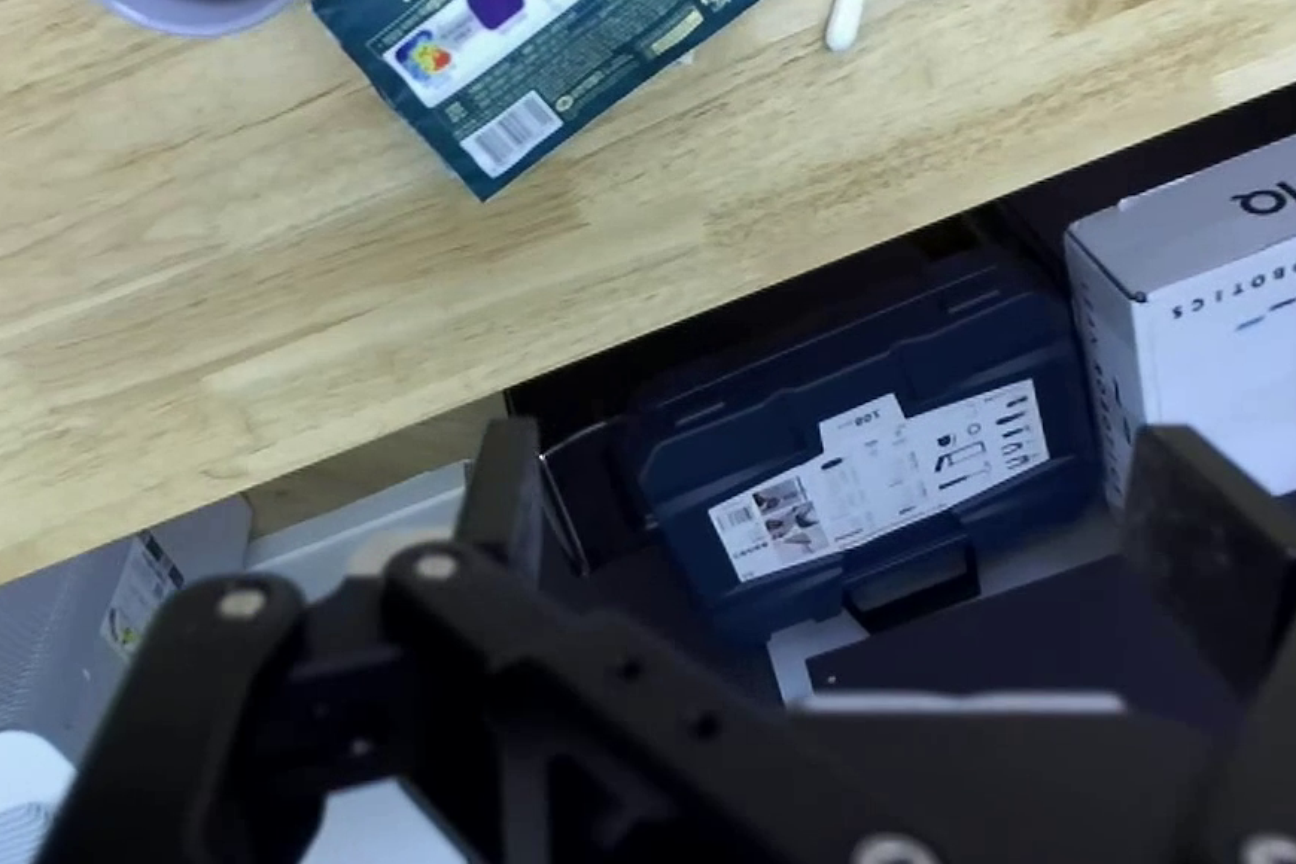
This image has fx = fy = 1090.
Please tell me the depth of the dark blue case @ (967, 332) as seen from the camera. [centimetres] About 87.2cm from the camera.
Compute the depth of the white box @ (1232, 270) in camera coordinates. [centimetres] Maybe 77.2cm.
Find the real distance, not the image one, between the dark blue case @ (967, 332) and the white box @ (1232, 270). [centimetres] Roughly 19.1cm.
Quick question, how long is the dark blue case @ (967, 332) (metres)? It's about 0.377m long.
